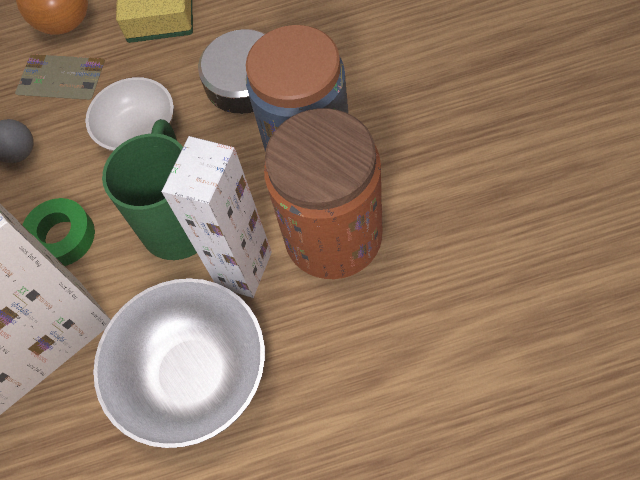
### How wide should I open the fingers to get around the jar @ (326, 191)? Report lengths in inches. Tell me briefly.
In reality, the jar @ (326, 191) is 3.2 inches wide.

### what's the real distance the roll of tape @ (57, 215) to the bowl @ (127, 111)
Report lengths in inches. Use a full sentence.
The vector from the roll of tape @ (57, 215) to the bowl @ (127, 111) has a length of 5.2 inches.

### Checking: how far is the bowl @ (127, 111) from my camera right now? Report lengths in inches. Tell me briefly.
The bowl @ (127, 111) lies at roughly 28.2 inches from the camera.

